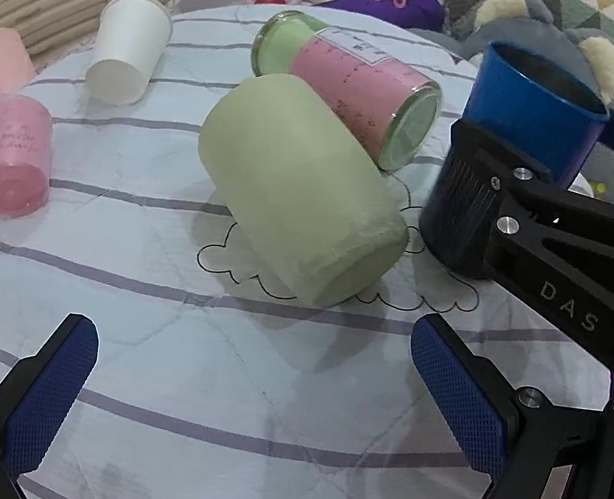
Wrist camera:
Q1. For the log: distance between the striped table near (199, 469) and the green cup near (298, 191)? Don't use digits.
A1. thirteen centimetres

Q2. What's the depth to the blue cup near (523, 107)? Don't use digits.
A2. twelve centimetres

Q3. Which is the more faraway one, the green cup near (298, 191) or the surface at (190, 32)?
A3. the surface at (190, 32)

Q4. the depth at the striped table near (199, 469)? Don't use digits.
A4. fourteen centimetres

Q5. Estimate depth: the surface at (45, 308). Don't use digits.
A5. eighteen centimetres

